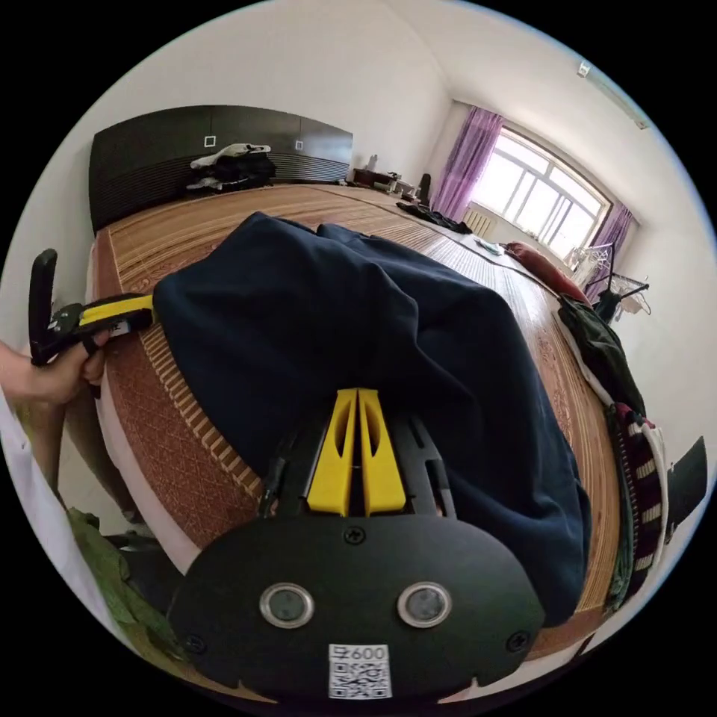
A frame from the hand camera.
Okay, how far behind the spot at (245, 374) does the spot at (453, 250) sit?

The spot at (453, 250) is 61.4 cm farther back.

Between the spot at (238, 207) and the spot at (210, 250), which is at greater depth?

That's the spot at (238, 207).

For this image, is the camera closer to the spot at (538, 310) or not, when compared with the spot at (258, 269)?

Nope.

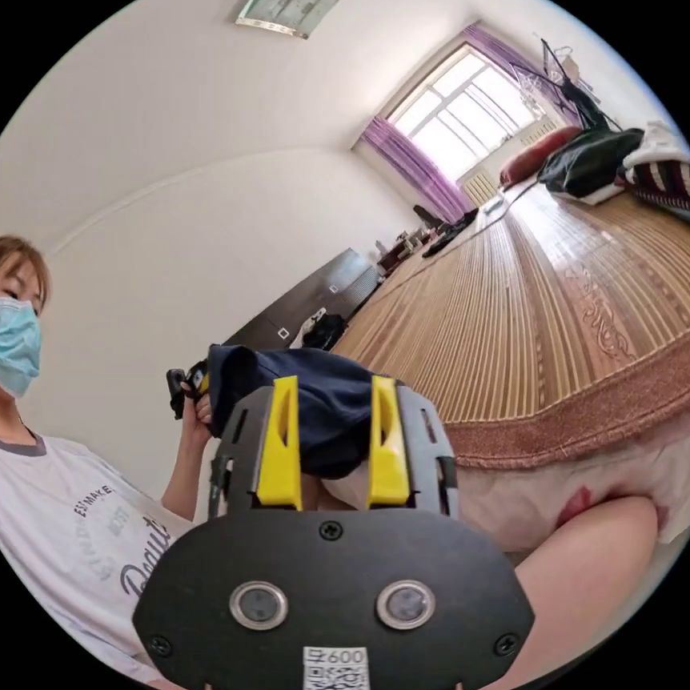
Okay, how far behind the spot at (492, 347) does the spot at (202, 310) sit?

The spot at (202, 310) is 157.6 cm farther back.

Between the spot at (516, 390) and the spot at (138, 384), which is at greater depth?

That's the spot at (138, 384).

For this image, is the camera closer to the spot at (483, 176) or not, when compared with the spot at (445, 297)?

Nope.

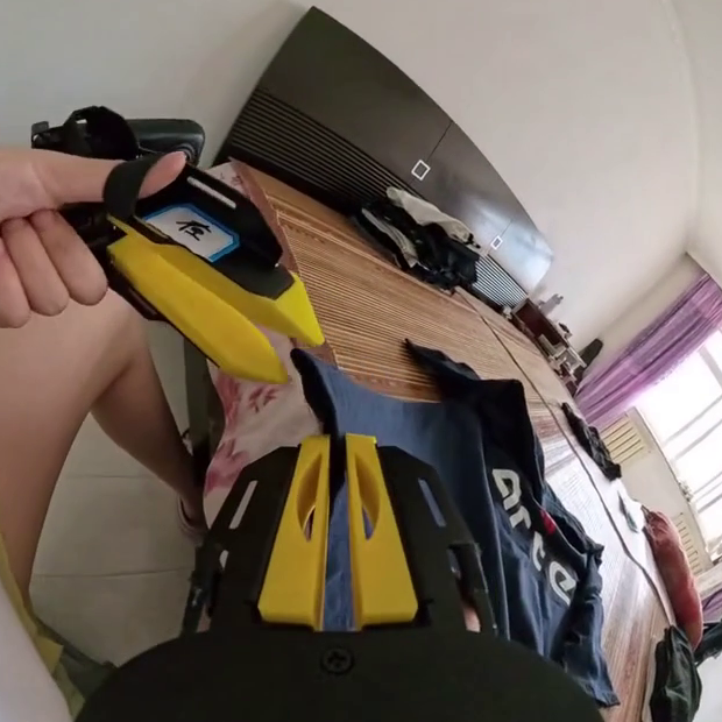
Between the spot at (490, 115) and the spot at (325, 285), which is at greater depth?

That's the spot at (490, 115).

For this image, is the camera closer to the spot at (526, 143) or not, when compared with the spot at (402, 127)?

Nope.

